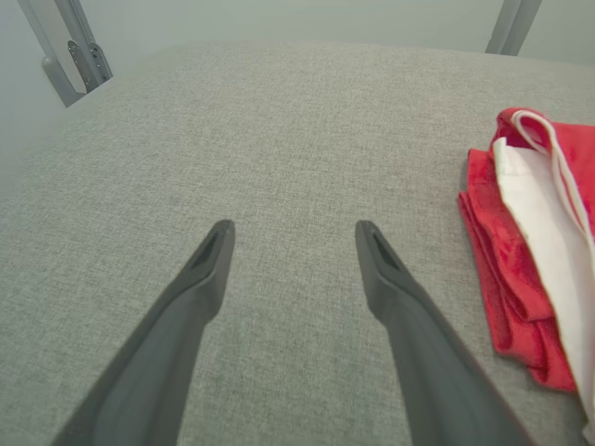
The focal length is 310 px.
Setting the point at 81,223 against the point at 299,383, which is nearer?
the point at 299,383

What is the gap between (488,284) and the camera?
0.144 meters

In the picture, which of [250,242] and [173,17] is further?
[173,17]

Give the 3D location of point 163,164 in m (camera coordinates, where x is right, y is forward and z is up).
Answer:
(-0.093, 0.207, 0.042)

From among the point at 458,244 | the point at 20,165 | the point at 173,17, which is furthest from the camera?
the point at 173,17

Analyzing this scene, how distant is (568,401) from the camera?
0.120 metres

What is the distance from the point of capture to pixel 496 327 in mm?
134

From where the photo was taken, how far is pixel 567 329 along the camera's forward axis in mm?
120

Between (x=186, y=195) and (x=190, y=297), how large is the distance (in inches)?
4.93

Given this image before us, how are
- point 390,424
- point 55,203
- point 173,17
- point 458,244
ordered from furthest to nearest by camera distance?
point 173,17
point 55,203
point 458,244
point 390,424

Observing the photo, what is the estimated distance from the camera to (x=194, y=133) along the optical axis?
23.0 centimetres

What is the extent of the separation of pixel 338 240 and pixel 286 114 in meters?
0.127

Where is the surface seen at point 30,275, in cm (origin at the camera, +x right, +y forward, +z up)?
(-14.6, 15.8, -2.9)

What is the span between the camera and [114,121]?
253 mm

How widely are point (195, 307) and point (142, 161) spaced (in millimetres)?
172

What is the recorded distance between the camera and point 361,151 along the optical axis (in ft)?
0.683

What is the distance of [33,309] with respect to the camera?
0.480 feet

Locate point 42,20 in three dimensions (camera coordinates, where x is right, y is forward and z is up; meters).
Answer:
(-0.612, 0.656, 0.487)

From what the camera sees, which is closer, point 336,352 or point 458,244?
point 336,352

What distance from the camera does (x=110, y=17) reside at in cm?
70.5

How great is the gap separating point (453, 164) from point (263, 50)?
0.268 m

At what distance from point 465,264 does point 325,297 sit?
7.2 cm

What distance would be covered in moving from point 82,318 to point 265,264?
0.093 m
